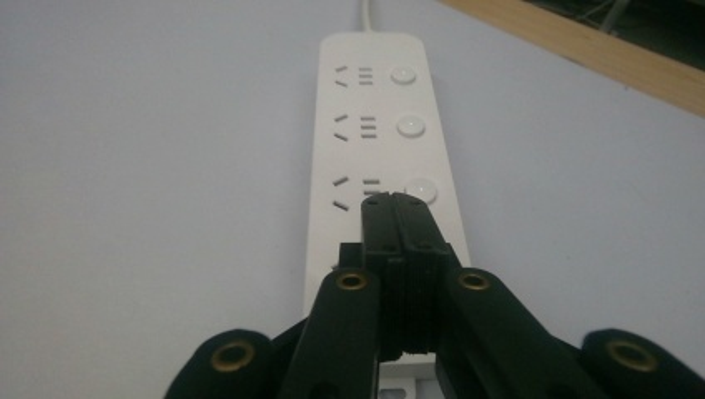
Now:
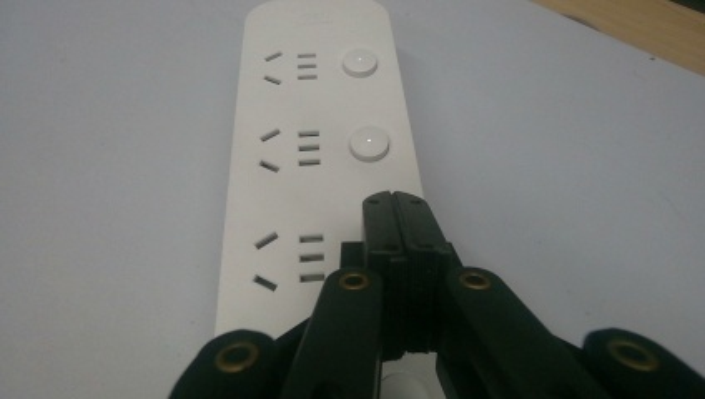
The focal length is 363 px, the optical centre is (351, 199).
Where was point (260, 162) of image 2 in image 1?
[334, 134]
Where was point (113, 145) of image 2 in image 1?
[215, 128]
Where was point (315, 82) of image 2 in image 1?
[371, 86]
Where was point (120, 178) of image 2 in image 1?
[221, 150]
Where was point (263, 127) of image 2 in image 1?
[336, 113]
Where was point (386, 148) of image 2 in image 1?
[423, 129]
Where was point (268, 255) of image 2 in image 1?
[343, 190]
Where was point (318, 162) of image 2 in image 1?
[375, 136]
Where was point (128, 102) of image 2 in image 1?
[225, 100]
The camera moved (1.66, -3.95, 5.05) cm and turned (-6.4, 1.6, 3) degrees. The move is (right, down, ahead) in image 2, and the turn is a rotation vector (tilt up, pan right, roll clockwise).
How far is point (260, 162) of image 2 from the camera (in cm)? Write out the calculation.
Same point in image 1: (334, 134)
Lens distortion: small
Corrected for the turn = (334, 134) rotated by (6.4, -1.6, -3) degrees = (319, 92)
Parallax in y = 92 - 162 = -70 px
Pixels from centre = 92 - 199 = -107 px
Depth = (focal length * move down - pixels from centre * move ahead) / parallax = (363 * (-3.95) - (-107) * 5.05) / (-70) = (-1433.85 - (-540.35)) / (-70) = -893.5 / (-70) = 12.8 cm
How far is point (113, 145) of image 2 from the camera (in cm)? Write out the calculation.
Same point in image 1: (215, 128)
Lens distortion: small
Corrected for the turn = (215, 128) rotated by (6.4, -1.6, -3) degrees = (195, 92)
Parallax in x = 195 - 113 = 82 px
Pixels from centre = 195 - 351 = -156 px
Depth = (focal length * move right - pixels from centre * move ahead) / parallax = (363 * 1.66 - (-156) * 5.05) / 82 = (602.58 - (-787.8)) / 82 = 1390.38 / 82 = 17.0 cm
